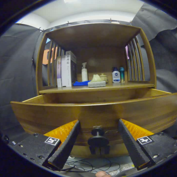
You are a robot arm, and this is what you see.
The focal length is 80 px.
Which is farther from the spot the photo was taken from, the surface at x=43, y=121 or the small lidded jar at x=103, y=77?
the small lidded jar at x=103, y=77
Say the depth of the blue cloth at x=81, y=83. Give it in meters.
~0.495m
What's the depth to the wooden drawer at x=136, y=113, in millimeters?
~129mm
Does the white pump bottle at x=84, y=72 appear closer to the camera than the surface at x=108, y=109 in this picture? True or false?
false
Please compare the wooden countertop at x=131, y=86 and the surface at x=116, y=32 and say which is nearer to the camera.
the wooden countertop at x=131, y=86
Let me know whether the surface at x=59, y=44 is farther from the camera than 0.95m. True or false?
false
